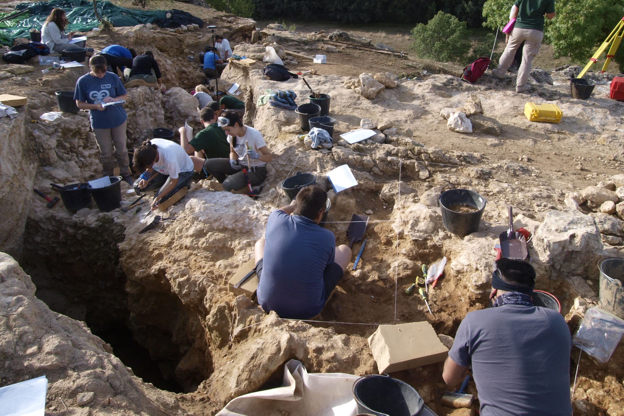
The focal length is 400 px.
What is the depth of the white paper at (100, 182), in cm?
512.1
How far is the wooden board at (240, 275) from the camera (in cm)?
362.1
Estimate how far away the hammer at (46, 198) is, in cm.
521.9
